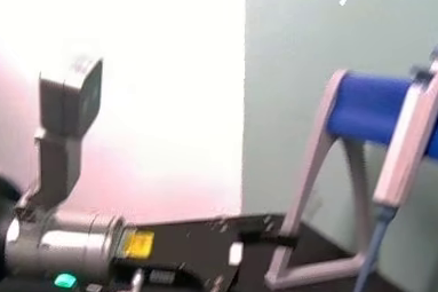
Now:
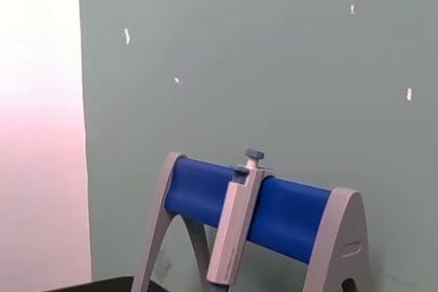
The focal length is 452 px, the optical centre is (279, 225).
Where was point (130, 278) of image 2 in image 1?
[281, 215]
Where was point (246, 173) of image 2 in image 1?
[431, 75]
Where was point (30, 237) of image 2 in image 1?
[190, 172]
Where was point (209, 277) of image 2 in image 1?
[378, 195]
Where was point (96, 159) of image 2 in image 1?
[254, 97]
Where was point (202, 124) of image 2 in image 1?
[370, 45]
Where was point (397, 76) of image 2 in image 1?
out of view
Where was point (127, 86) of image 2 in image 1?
[289, 16]
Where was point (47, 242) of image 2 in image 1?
[205, 178]
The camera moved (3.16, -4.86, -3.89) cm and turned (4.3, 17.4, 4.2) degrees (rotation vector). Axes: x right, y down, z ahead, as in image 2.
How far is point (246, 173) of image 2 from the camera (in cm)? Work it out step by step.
Same point in image 1: (431, 75)
Lens distortion: small
Corrected for the turn = (431, 75) rotated by (-4.3, -17.4, -4.2) degrees = (278, 113)
Parallax in y = 113 - 173 = -60 px
Pixels from centre = 113 - 225 = -112 px
Depth = (focal length · move down - pixels from centre · move ahead) / parallax = (452 · (-4.86) - (-112) · (-3.89)) / (-60) = (-2196.72 - 435.68) / (-60) = -2632.4 / (-60) = 43.9 cm
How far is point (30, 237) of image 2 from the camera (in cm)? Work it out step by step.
Same point in image 1: (190, 172)
Lens distortion: small
Corrected for the turn = (190, 172) rotated by (-4.3, -17.4, -4.2) degrees = (31, 215)
Parallax in y = 215 - 237 = -22 px
Pixels from centre = 215 - 225 = -10 px
Depth = (focal length · move down - pixels from centre · move ahead) / parallax = (452 · (-4.86) - (-10) · (-3.89)) / (-22) = (-2196.72 - 38.9) / (-22) = -2235.62 / (-22) = 101.6 cm
